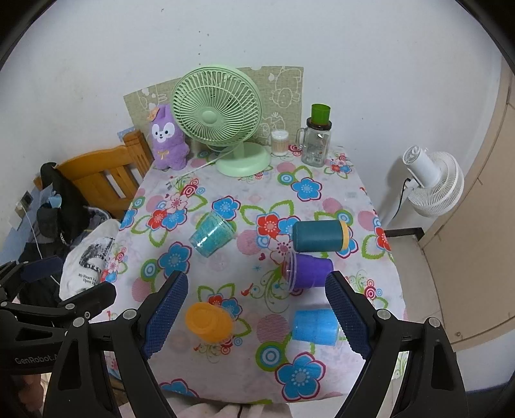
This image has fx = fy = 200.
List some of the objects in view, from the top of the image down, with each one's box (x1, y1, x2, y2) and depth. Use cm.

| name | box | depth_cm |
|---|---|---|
| light green fan | [171, 66, 271, 177] | 35.8 |
| purple plush toy | [150, 104, 190, 170] | 56.3 |
| glass mason jar | [295, 118, 332, 167] | 50.5 |
| cotton swab container | [271, 130, 289, 156] | 57.8 |
| wooden chair | [57, 131, 154, 219] | 64.3 |
| blue plastic cup | [189, 211, 235, 258] | 38.0 |
| purple plastic cup | [284, 252, 334, 292] | 31.1 |
| orange plastic cup | [185, 302, 233, 343] | 25.3 |
| blue plastic cup | [292, 309, 340, 346] | 25.4 |

